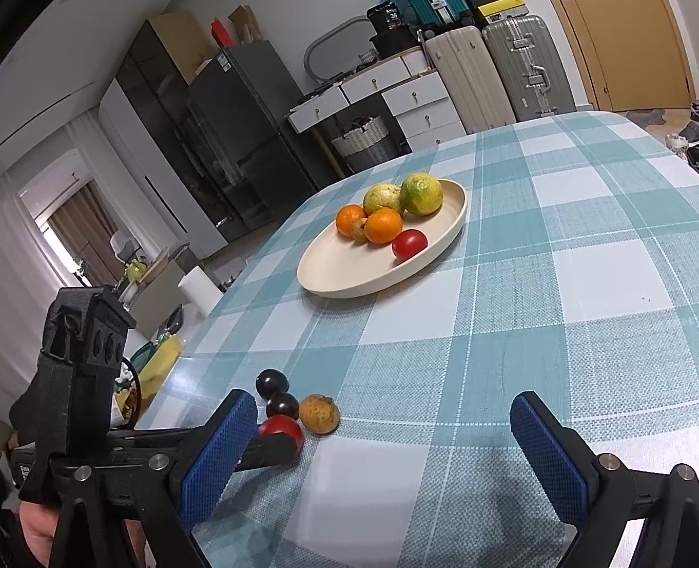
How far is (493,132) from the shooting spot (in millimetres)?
502

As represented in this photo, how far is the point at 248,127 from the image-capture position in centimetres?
200.9

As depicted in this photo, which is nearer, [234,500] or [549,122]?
[234,500]

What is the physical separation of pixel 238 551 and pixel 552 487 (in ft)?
0.67

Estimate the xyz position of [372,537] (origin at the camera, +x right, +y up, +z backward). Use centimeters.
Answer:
(0.8, -13.1, -12.5)

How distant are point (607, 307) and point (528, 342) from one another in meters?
0.06

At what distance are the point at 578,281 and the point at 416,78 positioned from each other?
1.95 meters

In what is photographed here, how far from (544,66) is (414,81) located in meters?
0.81

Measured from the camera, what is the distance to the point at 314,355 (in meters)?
0.27

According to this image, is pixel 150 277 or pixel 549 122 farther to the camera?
pixel 150 277

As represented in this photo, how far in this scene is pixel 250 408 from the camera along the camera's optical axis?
105mm

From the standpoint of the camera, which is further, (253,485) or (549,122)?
(549,122)

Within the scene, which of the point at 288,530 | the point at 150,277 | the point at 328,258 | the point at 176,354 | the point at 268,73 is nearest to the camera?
the point at 288,530

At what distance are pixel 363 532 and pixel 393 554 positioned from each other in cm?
2.2

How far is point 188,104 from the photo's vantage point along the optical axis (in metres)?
2.09

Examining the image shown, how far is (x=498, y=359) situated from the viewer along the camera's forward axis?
0.17 metres

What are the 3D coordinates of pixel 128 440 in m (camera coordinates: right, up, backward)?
(-0.154, -0.099, -0.154)

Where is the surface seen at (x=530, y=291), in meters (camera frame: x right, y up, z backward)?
(0.126, -0.004, -0.194)

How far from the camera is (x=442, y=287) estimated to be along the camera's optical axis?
0.817ft

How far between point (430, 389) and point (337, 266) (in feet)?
0.71

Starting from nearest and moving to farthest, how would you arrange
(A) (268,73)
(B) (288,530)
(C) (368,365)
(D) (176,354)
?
(B) (288,530), (C) (368,365), (D) (176,354), (A) (268,73)

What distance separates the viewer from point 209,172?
2.54 meters

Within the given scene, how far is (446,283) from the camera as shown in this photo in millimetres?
251
